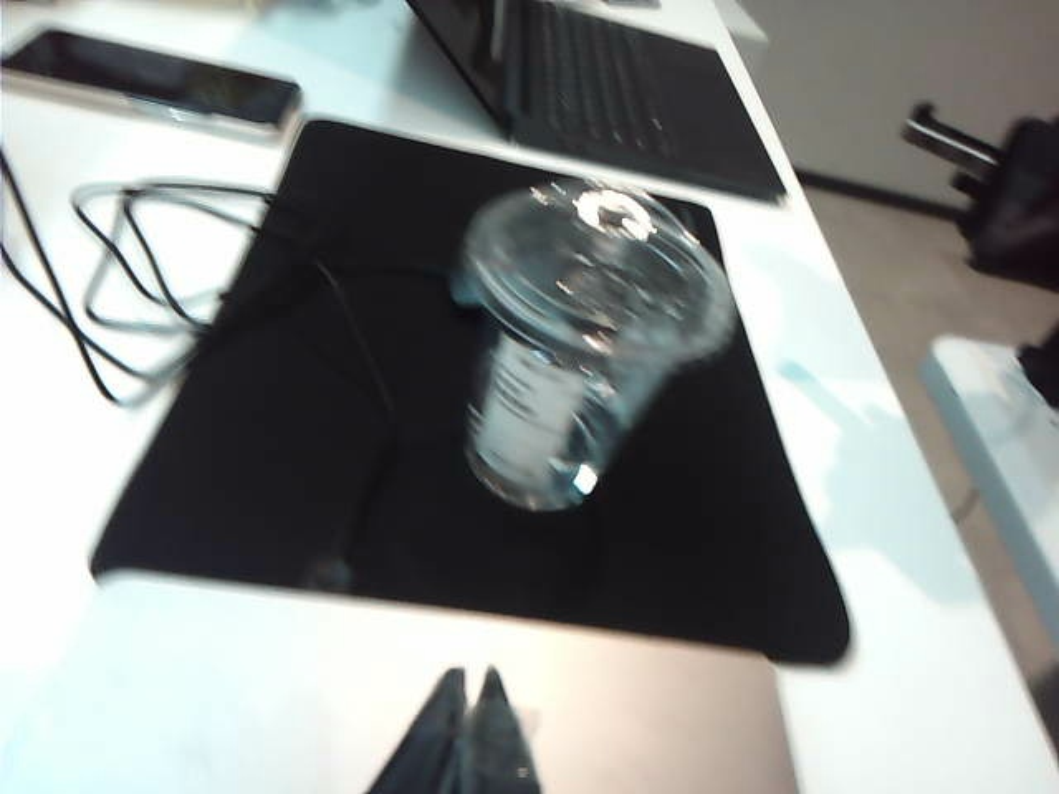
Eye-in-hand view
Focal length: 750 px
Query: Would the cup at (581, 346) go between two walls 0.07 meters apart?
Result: No
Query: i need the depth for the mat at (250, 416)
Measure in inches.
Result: Around 12.0 inches
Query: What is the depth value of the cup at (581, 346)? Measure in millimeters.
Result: Around 231 millimeters
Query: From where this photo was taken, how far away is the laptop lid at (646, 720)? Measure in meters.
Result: Around 0.245 meters
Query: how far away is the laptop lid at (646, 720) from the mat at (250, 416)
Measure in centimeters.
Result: Around 19.0 centimeters
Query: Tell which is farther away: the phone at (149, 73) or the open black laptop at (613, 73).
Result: The open black laptop
